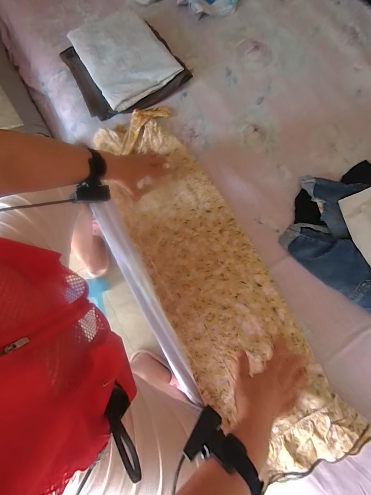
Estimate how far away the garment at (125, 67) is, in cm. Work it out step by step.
Edge pixels: (91, 20), (143, 99)
Real size ~ 25.8 cm
Apparent size = sqrt((143 - 91)**2 + (99 - 20)**2) = 95 px
Focal length ~ 260 px
Depth = focal length * real size / apparent size = 260 * 25.8 / 95 = 70.6 cm
